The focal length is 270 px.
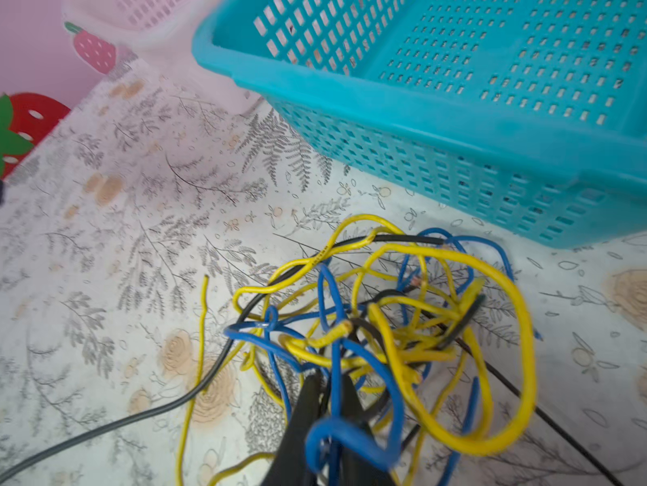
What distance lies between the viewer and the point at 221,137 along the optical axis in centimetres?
28.9

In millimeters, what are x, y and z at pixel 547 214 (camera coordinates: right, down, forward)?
(96, -12, 114)

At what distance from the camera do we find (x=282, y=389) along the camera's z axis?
16.6 cm

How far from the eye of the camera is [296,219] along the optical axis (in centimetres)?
21.5

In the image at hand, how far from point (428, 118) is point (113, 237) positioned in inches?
12.44

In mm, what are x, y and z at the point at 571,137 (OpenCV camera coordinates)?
(61, -24, 65)

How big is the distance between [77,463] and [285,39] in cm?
31.3

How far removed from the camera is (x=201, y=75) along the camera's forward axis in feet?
0.743

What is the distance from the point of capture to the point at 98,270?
10.48 inches

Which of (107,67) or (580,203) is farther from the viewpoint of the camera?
(107,67)

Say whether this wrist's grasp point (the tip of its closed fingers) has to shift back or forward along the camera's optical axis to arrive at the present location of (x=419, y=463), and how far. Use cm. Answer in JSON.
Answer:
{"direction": "forward", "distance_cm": 3.8}

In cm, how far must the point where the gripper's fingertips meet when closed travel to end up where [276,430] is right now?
8.8

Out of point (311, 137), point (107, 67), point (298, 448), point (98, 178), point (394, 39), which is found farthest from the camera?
point (107, 67)

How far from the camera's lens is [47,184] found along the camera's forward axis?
0.369 metres

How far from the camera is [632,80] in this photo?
16.8 cm

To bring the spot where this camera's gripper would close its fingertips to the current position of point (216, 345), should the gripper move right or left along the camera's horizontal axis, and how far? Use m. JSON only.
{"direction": "left", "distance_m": 0.076}

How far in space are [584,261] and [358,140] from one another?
136 mm

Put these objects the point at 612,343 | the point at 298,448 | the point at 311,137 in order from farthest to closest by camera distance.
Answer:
the point at 311,137 → the point at 612,343 → the point at 298,448

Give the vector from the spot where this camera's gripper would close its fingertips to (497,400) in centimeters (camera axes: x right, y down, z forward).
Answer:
(8.5, 2.4, 3.8)

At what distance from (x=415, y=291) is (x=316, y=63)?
0.591 feet

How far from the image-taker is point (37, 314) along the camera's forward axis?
270 millimetres

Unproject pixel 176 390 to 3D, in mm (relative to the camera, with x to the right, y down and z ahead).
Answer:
(-101, 95, 191)

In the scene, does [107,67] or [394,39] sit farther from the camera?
[107,67]

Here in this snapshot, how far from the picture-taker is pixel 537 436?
12.4 centimetres

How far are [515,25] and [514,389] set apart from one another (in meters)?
0.258

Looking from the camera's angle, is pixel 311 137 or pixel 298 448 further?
pixel 311 137

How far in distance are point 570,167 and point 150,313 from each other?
0.875 ft
